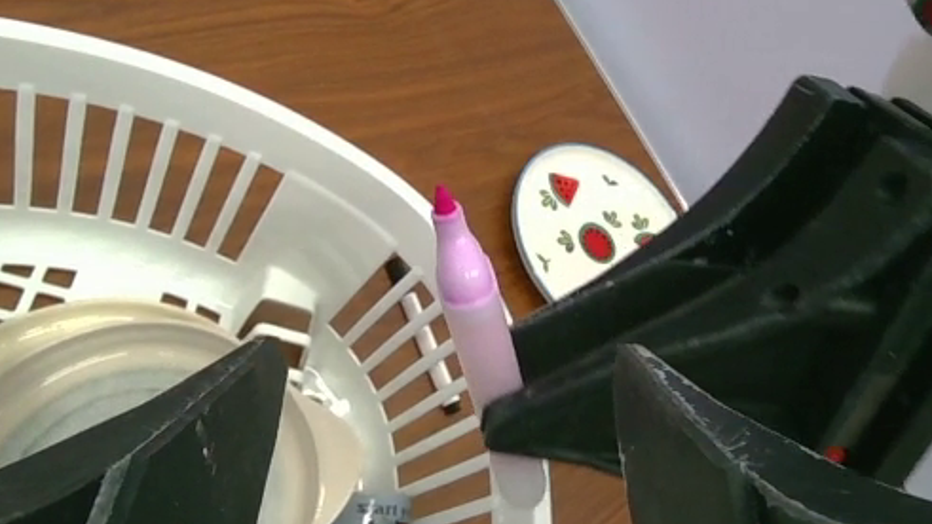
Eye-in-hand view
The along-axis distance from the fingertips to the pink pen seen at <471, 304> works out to 2.6 cm.
